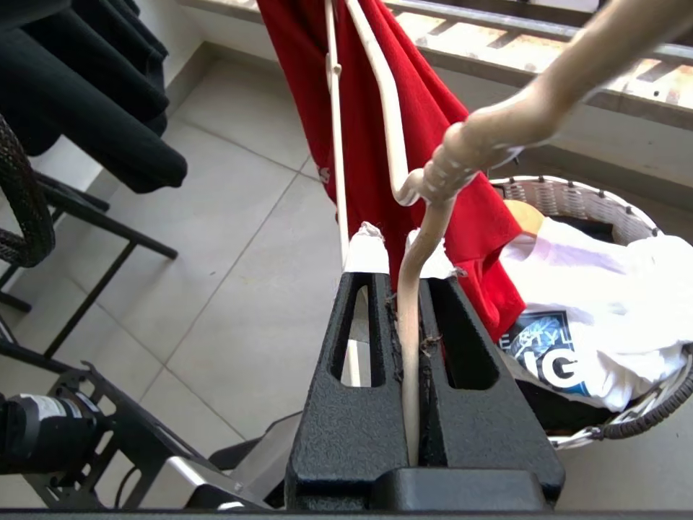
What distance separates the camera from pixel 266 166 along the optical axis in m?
1.334

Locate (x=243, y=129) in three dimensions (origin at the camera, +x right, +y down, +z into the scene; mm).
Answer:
(-311, -395, 1429)

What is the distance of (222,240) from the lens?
1290 millimetres

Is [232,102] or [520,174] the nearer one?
[520,174]

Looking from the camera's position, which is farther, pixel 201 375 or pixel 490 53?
pixel 201 375

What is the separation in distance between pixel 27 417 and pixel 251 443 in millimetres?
343

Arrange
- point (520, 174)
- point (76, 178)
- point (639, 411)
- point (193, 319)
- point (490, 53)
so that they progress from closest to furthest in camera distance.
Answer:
1. point (639, 411)
2. point (490, 53)
3. point (520, 174)
4. point (193, 319)
5. point (76, 178)

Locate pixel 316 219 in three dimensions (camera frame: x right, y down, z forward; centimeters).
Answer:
(-7.5, -10.4, 119.8)

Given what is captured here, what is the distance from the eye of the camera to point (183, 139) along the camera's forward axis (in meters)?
1.512

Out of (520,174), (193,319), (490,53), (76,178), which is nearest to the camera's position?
(490,53)

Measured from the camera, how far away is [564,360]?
0.543m

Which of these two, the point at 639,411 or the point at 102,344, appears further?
the point at 102,344

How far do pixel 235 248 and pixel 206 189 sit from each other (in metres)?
0.245

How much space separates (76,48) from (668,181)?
96.7 cm

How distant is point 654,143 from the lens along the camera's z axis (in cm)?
78.9

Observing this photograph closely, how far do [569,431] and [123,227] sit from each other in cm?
108.2

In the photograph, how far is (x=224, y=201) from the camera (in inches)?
52.80

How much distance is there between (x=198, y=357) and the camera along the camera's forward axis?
1.174 metres

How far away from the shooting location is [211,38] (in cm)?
151.9

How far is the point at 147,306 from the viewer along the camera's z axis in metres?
1.300

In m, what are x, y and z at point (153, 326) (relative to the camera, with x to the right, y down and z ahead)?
(-0.517, 0.178, 1.266)

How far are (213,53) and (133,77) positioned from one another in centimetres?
105.2

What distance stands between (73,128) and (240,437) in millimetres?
741
